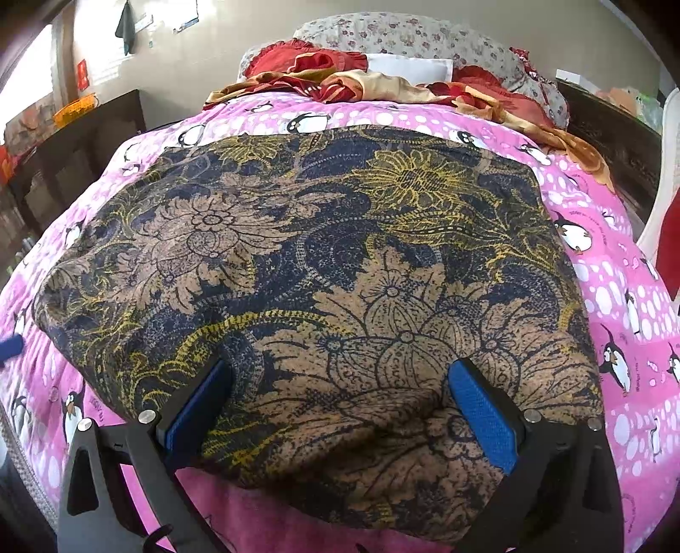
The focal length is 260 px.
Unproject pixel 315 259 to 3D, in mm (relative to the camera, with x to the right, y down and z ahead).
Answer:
(-14, -14, 143)

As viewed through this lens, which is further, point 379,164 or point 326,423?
point 379,164

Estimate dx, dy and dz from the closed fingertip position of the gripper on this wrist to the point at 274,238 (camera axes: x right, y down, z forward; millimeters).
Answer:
(-42, -66, 28)

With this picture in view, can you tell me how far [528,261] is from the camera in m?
0.126

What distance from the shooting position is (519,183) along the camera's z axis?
7.11 inches

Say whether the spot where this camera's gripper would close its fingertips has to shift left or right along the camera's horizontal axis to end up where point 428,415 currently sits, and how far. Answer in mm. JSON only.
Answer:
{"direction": "right", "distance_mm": 35}

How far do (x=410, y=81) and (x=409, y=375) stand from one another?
32.73 inches

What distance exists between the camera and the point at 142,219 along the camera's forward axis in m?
0.186

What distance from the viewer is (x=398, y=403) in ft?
0.314

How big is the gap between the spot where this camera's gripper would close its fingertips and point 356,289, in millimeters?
35

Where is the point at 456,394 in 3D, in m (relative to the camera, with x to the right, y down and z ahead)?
(0.048, 0.045, 0.094)

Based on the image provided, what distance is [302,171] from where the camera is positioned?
0.210 metres

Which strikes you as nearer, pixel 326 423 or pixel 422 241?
pixel 326 423

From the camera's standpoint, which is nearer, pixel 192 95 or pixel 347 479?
pixel 347 479

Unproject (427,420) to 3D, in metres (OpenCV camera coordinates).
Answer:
(0.035, 0.054, 0.092)

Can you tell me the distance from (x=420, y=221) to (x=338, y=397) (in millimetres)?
116

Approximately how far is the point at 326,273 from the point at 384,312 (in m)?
0.037

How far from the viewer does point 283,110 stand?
27.8 centimetres

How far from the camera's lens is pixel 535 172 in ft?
0.722

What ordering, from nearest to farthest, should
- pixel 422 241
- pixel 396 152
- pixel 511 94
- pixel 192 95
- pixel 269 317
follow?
pixel 269 317, pixel 422 241, pixel 396 152, pixel 511 94, pixel 192 95

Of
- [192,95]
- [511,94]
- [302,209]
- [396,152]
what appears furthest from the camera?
[192,95]

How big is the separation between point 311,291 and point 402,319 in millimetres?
47

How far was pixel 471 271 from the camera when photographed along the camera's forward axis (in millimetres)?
137

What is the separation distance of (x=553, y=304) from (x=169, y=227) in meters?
0.259

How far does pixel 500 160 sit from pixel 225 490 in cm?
30.6

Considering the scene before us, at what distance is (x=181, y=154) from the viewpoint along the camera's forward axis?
270 millimetres

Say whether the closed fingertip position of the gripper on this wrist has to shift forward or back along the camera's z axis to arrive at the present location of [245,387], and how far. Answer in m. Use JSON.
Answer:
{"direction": "back", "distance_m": 0.026}
